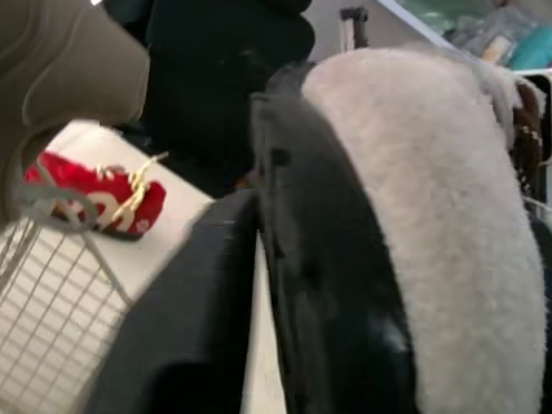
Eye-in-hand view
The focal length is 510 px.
Of the two, the surface at (477,114) and the surface at (472,42), which one is farther back?
Answer: The surface at (472,42)
Which object has the greater depth, the surface at (365,243) or the surface at (18,193)?
Answer: The surface at (18,193)
Is the surface at (335,82) farther from the camera than the surface at (113,149)?
Answer: No
